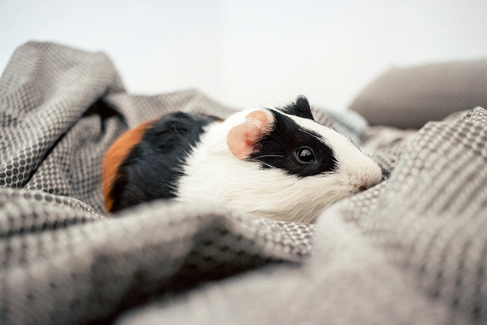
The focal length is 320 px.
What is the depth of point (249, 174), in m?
0.211
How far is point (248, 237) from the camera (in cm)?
11.9
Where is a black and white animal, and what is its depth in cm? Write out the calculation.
Position in the image: (239, 162)
Opposite edges: (104, 162), (379, 168)
Size in the image = √((379 - 104)² + (168 - 162)²) = 275 px
Real size ≈ 18.5 cm
Distance = focal length · real size / size in the image = 320 · 18.5 / 275 = 21.5 cm
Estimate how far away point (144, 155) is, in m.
0.241
